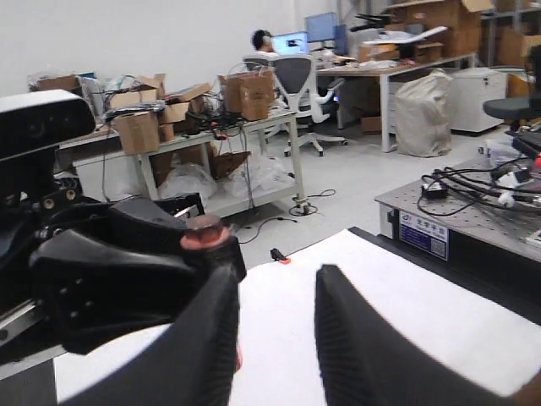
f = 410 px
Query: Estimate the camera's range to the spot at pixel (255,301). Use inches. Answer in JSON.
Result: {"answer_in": 27.8}
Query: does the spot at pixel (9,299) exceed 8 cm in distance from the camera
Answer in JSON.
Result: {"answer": true}
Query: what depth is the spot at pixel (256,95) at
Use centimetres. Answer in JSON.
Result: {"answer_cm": 251.7}
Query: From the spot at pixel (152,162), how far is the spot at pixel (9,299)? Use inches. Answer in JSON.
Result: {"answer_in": 99.2}
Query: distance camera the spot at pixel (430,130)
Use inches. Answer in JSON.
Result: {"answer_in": 135.1}
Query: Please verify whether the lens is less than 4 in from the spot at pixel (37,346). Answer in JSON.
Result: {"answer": false}
